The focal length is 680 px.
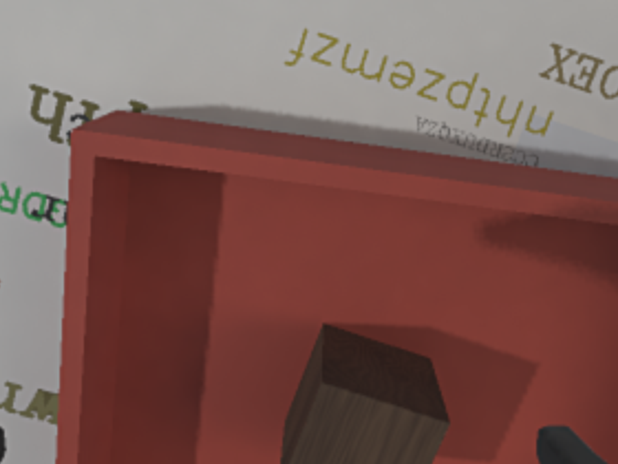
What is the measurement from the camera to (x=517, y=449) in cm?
26.4

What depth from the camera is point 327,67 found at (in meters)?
0.226

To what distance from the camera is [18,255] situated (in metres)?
0.249

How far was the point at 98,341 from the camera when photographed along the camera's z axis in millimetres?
228

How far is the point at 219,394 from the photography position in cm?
26.0

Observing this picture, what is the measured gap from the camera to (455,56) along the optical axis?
8.79 inches

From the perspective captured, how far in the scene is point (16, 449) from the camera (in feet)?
0.895

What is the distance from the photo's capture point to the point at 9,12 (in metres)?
0.224

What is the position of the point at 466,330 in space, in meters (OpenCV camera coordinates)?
(0.058, 0.036, 0.250)
